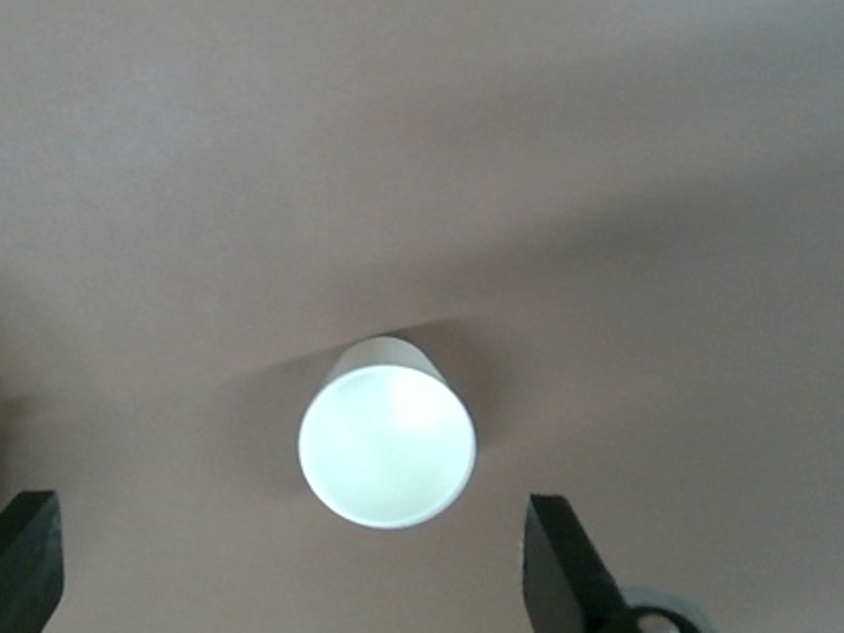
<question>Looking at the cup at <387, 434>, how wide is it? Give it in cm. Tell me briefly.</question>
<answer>7.8 cm wide.</answer>
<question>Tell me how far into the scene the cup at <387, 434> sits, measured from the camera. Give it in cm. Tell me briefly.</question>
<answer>That's 35.4 cm.</answer>
